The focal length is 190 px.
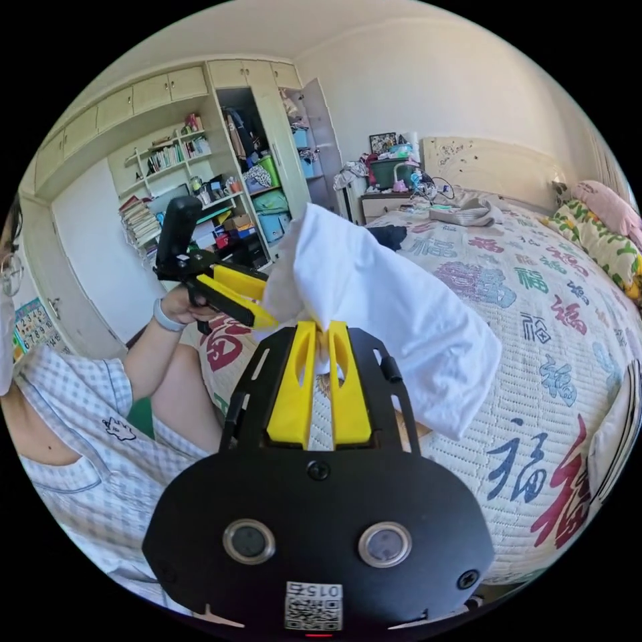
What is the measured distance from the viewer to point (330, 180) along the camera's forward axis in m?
1.972

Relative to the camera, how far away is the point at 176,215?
0.458ft

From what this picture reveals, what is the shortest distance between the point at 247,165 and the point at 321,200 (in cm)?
109.5

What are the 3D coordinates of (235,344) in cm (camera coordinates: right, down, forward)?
(-15.1, 3.6, 30.9)

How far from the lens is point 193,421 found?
0.884 ft

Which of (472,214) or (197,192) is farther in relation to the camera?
(197,192)

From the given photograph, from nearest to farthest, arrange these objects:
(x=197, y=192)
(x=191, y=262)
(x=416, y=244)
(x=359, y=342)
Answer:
(x=359, y=342), (x=191, y=262), (x=416, y=244), (x=197, y=192)

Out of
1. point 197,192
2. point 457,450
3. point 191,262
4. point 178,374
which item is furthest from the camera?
point 197,192

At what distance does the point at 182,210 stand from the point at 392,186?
1.793 metres

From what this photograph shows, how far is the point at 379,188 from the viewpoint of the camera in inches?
56.27

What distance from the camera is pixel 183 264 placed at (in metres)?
0.174

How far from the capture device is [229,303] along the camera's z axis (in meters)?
0.153

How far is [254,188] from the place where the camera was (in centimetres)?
150.5

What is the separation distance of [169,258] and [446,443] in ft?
1.197

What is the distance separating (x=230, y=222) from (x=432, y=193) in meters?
1.757

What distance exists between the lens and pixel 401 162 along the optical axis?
1.121 metres

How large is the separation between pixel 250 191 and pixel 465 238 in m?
1.862

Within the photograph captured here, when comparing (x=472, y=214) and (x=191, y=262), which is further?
(x=472, y=214)

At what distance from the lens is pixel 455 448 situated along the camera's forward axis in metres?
0.132

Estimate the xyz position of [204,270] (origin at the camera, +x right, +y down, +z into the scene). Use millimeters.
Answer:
(-131, -60, 181)

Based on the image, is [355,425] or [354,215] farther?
[354,215]

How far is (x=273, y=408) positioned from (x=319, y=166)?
2745 millimetres

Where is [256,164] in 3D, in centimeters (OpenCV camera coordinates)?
(-67.6, -164.4, 145.7)
